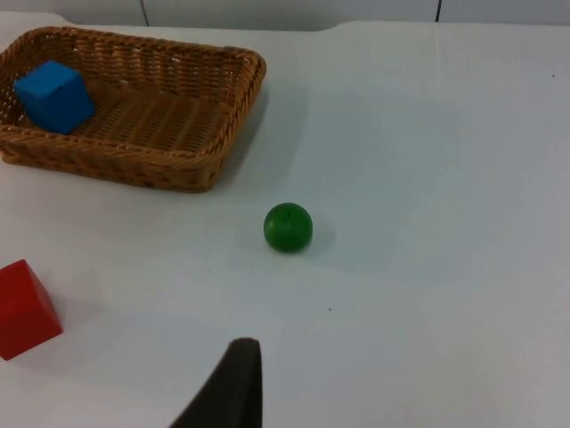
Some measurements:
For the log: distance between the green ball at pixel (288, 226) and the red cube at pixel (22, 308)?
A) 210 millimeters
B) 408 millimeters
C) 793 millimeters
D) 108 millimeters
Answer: A
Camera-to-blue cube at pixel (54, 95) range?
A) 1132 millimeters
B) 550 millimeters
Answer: B
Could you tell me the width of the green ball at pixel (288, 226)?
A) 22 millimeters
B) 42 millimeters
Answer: B
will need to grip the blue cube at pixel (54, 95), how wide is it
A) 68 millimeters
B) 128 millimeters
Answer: A
